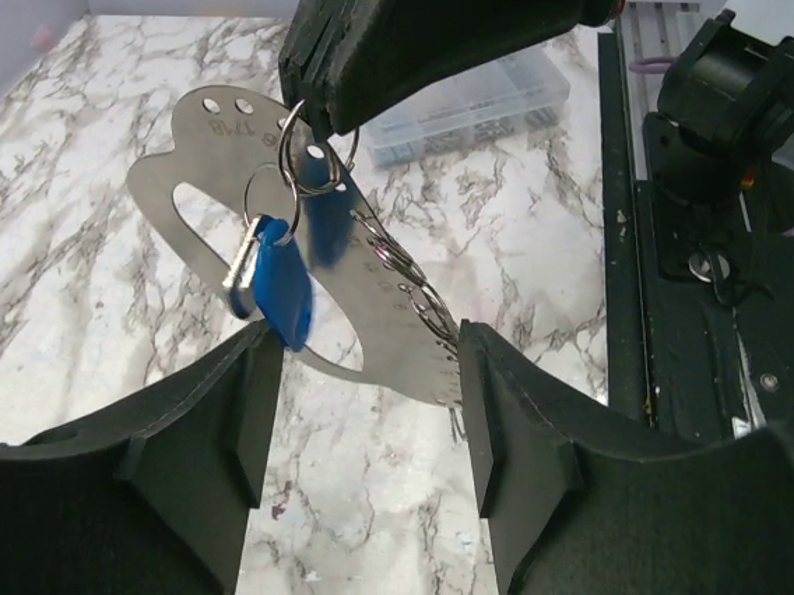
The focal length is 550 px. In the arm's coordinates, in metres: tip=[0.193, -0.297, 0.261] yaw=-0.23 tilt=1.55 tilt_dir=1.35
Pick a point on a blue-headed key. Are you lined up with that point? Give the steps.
Blue-headed key: at (267, 280)
Where the gripper would land, going straight down: (430, 542)
Gap right in the picture ≈ -0.017 m
Gap up in the picture ≈ -0.008 m (measured parallel to the ground, though from here the point appears above the landing spot)
Picture right, in the arm's axes = (cos(yaw), sin(yaw)) = (cos(-0.23), sin(-0.23)) = (0.974, -0.228)
Picture up, in the arm's axes = (-sin(yaw), cos(yaw)) = (0.228, 0.974)
Move = gap right · picture right + gap up · picture up = -0.017 · (0.974, -0.228) + (-0.008) · (0.228, 0.974) = (-0.018, -0.004) m
Goal = tip + move = (0.193, -0.297) + (-0.018, -0.004) = (0.175, -0.301) m
Length of the move = √((-0.018)² + (-0.004)²) = 0.018 m
Lined up (within 0.02 m)? 0.018 < 0.02, so yes
